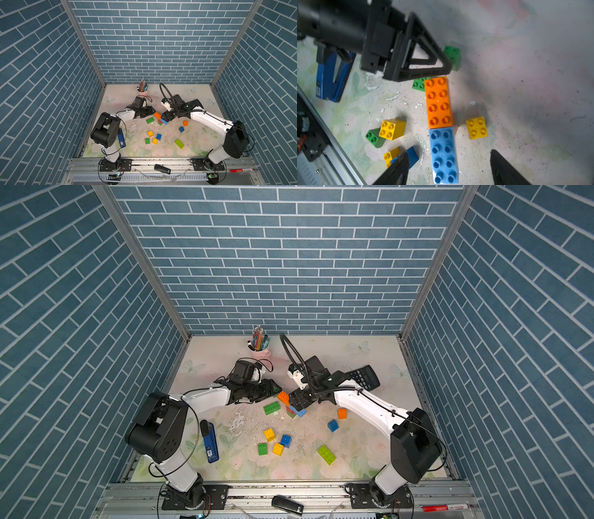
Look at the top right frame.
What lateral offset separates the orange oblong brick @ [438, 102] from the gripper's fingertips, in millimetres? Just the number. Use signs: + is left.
12

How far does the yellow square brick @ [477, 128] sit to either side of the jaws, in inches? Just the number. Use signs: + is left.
-2.1

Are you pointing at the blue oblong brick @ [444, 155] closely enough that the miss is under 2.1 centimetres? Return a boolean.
False

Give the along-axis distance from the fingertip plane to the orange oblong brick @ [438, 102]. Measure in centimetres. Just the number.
5.8

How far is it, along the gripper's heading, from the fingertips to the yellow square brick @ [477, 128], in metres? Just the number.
0.079

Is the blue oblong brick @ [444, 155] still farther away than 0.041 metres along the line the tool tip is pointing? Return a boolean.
False

